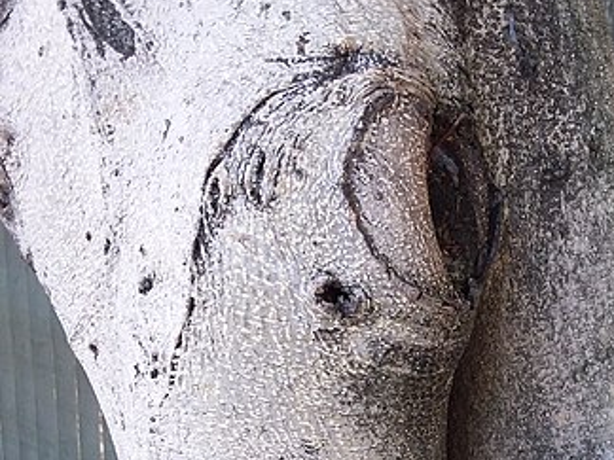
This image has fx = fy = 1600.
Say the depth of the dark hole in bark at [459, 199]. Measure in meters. 1.077 meters
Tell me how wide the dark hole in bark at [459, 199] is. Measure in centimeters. 3.7 centimeters
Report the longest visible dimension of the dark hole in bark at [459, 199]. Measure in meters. 0.127 meters
